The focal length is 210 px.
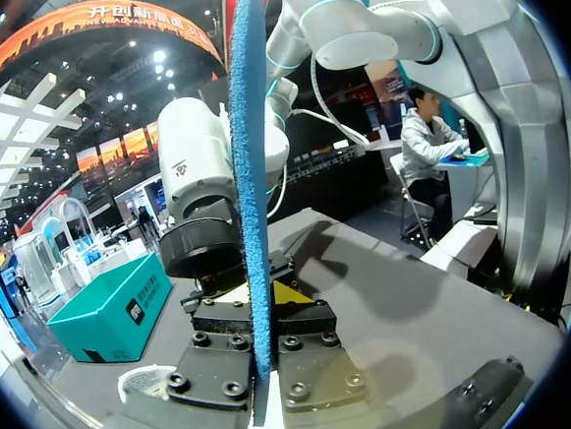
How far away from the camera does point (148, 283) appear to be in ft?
1.566

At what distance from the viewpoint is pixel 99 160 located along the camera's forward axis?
441.9 centimetres

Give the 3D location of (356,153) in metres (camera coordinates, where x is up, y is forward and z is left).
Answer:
(0.774, 2.520, -0.928)

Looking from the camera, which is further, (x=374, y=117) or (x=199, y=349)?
(x=374, y=117)

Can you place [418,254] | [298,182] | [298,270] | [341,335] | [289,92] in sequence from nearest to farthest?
1. [341,335]
2. [298,270]
3. [289,92]
4. [418,254]
5. [298,182]

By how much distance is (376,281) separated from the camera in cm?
34.5

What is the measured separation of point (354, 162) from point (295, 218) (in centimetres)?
188.1

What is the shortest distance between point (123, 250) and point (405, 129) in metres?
5.449

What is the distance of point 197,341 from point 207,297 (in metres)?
0.156

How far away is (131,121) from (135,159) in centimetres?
128.1

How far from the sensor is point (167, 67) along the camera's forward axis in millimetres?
3885

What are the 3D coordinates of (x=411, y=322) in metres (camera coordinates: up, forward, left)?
(-0.154, 0.227, -0.180)

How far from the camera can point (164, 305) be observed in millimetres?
505

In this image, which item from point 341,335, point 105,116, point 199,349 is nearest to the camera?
point 199,349

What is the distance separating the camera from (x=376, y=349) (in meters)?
0.214

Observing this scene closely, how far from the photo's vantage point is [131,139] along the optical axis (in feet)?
15.584

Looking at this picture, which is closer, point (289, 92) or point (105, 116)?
point (289, 92)

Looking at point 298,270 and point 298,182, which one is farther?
point 298,182

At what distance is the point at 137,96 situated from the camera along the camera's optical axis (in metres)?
4.285

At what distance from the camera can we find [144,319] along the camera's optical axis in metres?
0.382

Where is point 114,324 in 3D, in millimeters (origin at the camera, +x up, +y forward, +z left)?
(-232, 270, 340)

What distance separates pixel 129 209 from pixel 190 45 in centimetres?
488.5

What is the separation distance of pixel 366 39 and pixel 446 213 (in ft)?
3.940
